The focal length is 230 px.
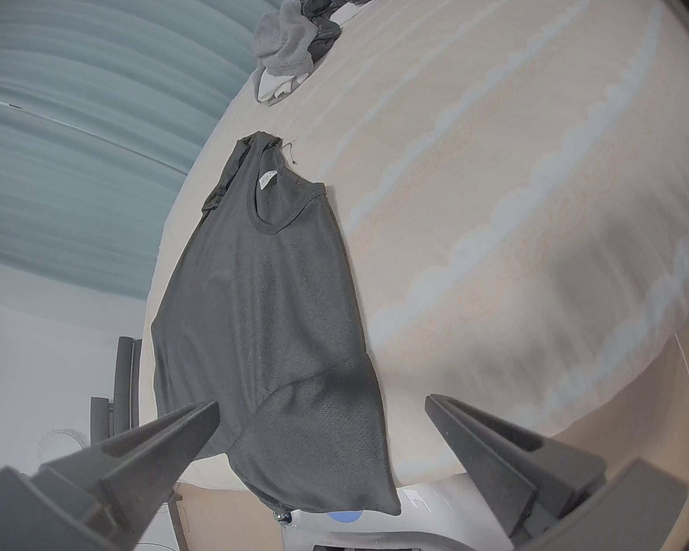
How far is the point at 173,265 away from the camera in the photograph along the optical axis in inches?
22.31

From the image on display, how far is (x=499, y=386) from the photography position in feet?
0.269

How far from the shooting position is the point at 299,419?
129mm

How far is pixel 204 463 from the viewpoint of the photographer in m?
0.225

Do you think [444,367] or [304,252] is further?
[304,252]

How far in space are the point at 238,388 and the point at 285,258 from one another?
5.22 inches

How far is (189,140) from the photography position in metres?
1.186

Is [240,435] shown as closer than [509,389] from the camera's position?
No

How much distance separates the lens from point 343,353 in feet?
0.423

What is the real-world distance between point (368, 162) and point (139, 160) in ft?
6.021

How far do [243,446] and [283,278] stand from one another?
0.513 feet

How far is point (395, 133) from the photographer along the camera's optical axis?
0.512 ft

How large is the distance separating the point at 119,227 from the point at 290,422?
7.444ft

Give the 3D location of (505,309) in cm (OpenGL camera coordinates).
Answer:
(7.1, -1.4, -8.9)

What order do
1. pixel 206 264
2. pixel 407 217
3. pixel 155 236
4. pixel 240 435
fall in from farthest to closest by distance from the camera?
pixel 155 236
pixel 206 264
pixel 240 435
pixel 407 217

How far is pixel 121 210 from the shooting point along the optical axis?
4.127 ft

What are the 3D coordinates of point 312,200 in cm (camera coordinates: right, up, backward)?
(-2.6, 6.4, -18.6)

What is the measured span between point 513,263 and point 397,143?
0.378ft

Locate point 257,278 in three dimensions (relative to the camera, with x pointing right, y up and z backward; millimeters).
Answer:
(-85, -3, -213)

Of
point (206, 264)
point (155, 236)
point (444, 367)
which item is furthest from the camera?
point (155, 236)

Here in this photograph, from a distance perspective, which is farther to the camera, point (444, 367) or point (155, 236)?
point (155, 236)

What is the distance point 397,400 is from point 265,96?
0.494 meters

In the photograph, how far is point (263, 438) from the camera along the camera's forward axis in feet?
0.473
